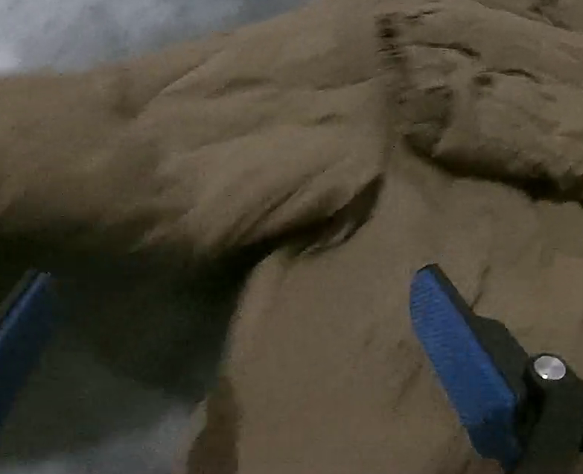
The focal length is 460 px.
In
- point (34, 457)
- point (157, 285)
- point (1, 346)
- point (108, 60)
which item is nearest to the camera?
point (1, 346)

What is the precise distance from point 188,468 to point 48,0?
0.390 meters

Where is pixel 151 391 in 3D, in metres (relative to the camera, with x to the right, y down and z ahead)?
(-0.063, 0.075, 0.202)

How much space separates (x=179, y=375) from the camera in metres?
0.208

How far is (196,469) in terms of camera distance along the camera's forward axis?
0.597 feet

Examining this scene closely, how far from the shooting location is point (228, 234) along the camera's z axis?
0.670 feet

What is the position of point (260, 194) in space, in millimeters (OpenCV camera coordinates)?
(-14, -19, 208)

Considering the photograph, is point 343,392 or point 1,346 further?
point 343,392

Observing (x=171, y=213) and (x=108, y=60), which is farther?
(x=108, y=60)

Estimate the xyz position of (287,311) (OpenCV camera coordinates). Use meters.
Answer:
(-0.002, 0.035, 0.212)

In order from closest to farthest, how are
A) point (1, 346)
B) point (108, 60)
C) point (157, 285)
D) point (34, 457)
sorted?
point (1, 346) < point (34, 457) < point (157, 285) < point (108, 60)

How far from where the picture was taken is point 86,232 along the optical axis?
0.186 metres

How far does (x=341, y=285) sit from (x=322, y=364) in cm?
3.9

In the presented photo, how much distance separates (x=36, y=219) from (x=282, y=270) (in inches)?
4.50

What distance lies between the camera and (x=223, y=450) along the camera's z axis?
0.186 meters

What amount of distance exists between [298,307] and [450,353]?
11.9 cm

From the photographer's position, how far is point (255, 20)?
34.1 centimetres

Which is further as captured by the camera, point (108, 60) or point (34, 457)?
point (108, 60)

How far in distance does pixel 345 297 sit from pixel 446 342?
11.6 centimetres

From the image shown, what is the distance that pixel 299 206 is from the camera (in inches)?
8.36

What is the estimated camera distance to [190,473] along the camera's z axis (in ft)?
0.595

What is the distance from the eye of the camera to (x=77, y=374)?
0.198m

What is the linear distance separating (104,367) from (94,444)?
0.127 ft
